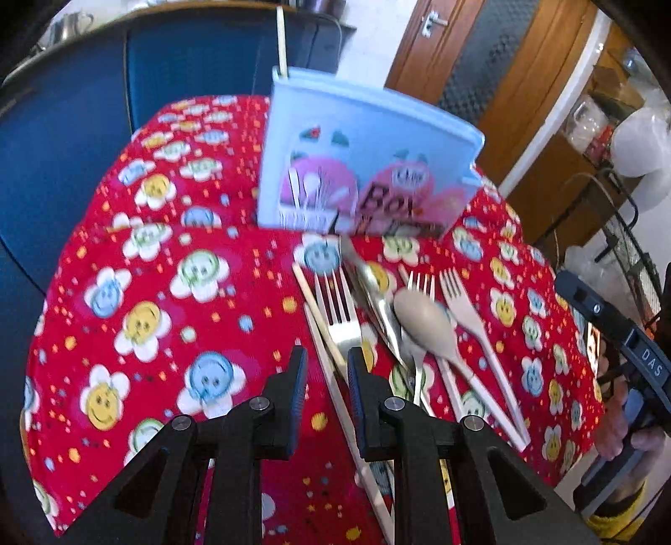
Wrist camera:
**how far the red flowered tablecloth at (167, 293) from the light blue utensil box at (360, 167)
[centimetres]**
15.0 centimeters.

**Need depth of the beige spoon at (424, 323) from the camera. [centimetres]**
16.1 centimeters.

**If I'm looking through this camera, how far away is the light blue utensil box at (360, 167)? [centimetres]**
15.5 centimeters.

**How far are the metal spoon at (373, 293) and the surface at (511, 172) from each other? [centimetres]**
156.3 centimeters.

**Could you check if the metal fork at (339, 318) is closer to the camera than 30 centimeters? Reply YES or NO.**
YES.

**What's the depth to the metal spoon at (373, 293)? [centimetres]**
17.8 centimeters.

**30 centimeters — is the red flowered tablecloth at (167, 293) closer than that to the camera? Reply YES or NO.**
YES.

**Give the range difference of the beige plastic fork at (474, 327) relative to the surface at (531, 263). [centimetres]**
-8.7 centimeters.

